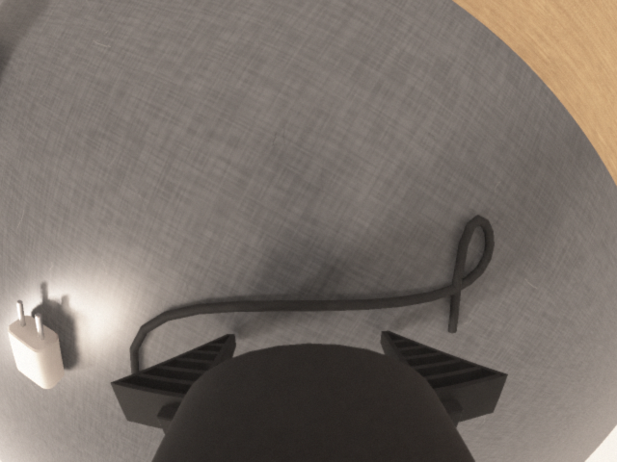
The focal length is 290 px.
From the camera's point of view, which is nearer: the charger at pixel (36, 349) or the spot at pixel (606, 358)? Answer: The charger at pixel (36, 349).
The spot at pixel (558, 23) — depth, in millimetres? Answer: Maybe 666 mm.
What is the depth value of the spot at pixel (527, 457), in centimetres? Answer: I'd say 17.4 cm.
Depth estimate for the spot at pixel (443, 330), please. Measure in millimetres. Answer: It's about 127 mm away.
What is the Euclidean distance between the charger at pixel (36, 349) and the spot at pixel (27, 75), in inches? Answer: It comes to 6.2 in.
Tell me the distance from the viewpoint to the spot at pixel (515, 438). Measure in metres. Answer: Close to 0.159 m.
